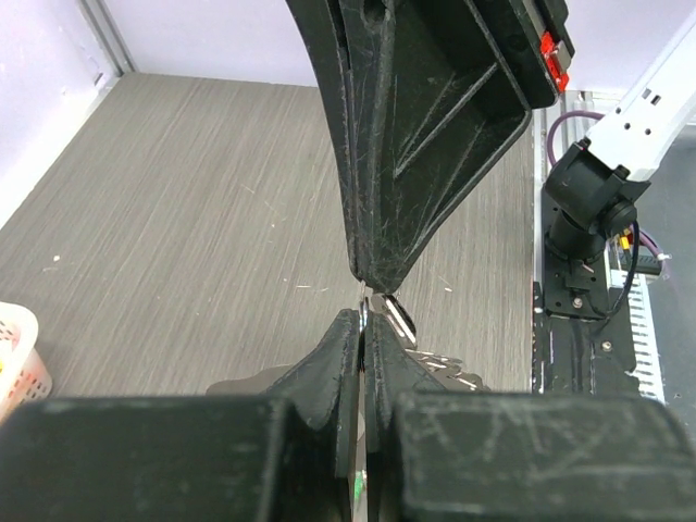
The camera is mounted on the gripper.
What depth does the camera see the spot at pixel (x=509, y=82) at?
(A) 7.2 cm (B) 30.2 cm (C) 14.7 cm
(C) 14.7 cm
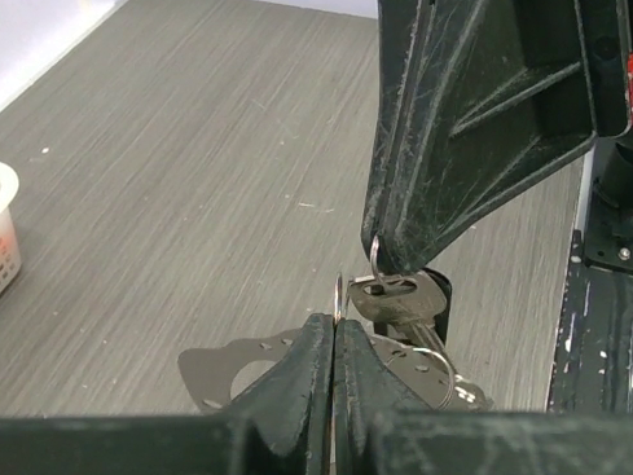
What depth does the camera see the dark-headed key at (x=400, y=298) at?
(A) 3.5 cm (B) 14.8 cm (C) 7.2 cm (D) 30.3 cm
(B) 14.8 cm
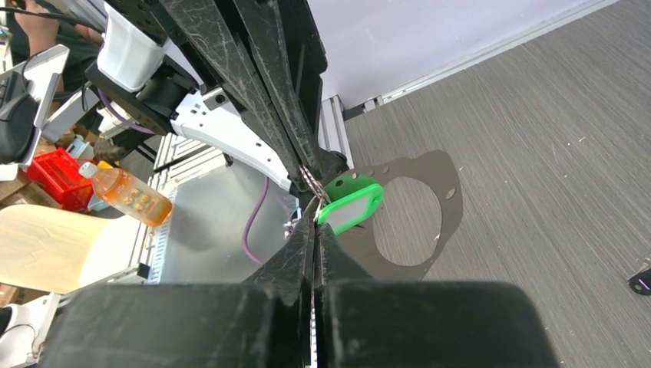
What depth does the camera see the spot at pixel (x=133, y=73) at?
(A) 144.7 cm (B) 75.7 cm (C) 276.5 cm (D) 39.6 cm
(D) 39.6 cm
